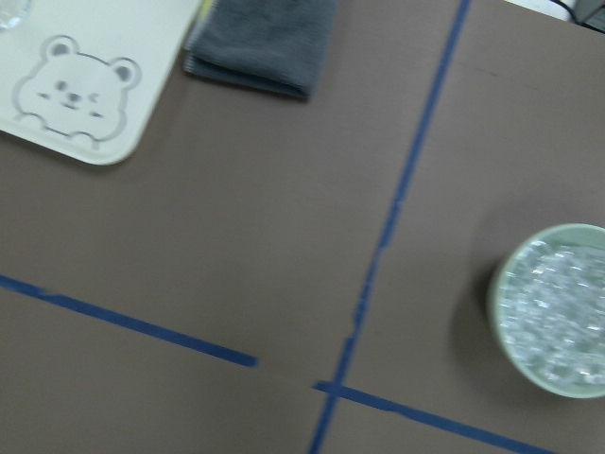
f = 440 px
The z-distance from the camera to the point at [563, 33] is 16.8 inches.
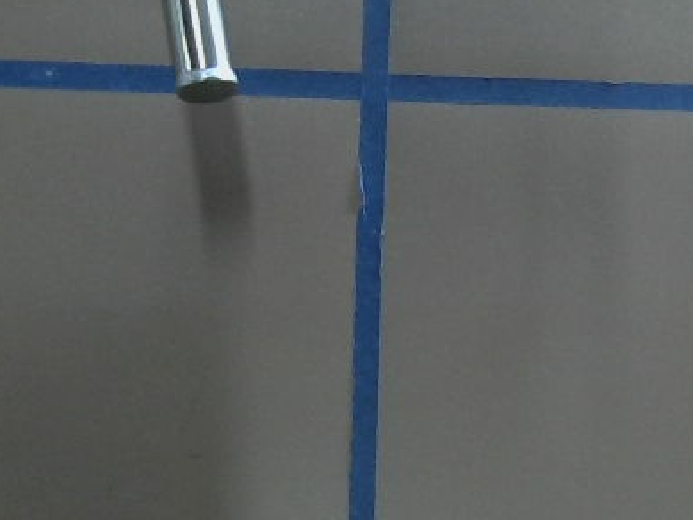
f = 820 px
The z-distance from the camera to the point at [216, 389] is 11.9 inches.
